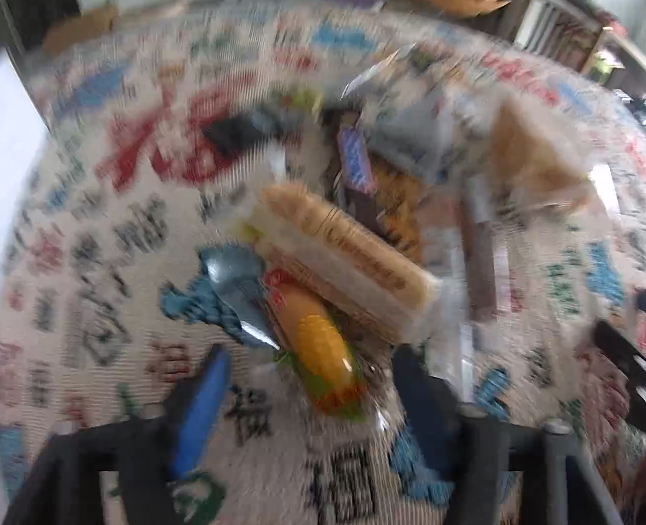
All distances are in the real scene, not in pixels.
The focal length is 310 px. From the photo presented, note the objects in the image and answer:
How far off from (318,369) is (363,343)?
0.094ft

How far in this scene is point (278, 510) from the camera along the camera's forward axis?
0.304 feet

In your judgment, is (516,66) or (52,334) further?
(516,66)

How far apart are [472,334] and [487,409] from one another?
0.036 metres

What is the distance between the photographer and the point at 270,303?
0.124 metres

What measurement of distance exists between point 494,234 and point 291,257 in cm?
11.7

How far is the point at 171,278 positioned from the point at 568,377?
0.212 metres

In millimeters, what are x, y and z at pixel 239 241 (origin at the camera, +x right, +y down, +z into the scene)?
(-39, -10, 143)

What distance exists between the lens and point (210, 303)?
12.8 centimetres

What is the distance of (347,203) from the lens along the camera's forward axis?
139 millimetres

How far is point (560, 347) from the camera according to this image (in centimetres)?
13.1

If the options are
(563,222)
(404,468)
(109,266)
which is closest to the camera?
(404,468)

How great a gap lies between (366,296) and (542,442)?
7.7 centimetres

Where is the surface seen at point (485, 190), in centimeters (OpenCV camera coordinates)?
(10.1, -4.5, 17.3)

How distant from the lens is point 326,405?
10.4 cm

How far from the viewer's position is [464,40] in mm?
302

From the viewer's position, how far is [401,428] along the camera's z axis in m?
0.112

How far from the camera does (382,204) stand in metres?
0.159

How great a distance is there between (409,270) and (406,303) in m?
0.013

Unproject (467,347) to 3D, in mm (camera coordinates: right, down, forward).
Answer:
(67, 38, 129)

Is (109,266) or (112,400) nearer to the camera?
(112,400)

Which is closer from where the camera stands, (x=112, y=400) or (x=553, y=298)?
(x=112, y=400)

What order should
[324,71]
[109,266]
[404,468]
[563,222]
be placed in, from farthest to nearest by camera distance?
[324,71] > [563,222] > [109,266] > [404,468]
